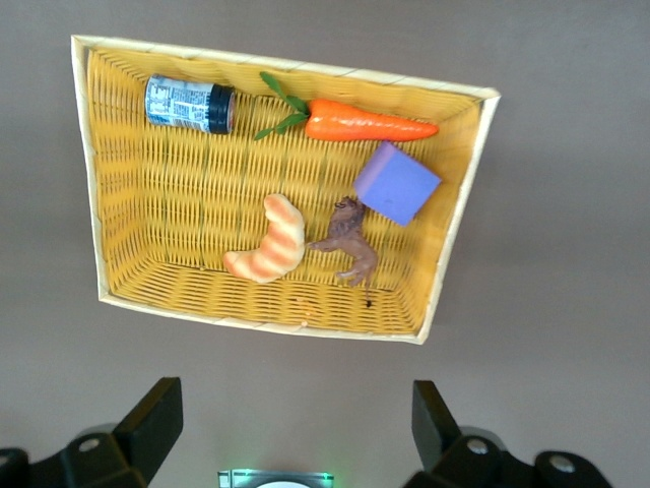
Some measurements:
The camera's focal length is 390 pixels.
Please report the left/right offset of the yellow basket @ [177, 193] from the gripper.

Should be 16.2 centimetres to the left.

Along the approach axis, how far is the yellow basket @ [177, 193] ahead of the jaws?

30.8 centimetres forward.

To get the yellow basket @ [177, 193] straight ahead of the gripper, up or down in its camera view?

Shift up.

